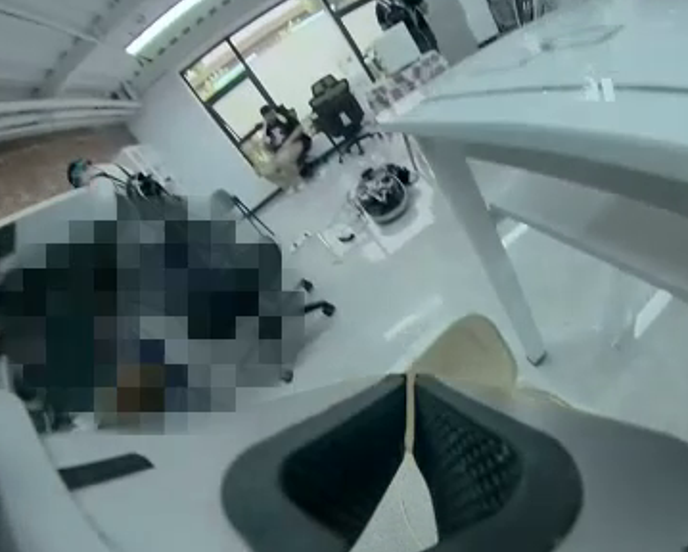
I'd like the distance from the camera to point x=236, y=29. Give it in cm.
366.0
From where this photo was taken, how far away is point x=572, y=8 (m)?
0.290
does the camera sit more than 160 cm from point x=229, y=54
yes
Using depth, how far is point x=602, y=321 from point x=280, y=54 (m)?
5.386
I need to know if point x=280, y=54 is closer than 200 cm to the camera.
no
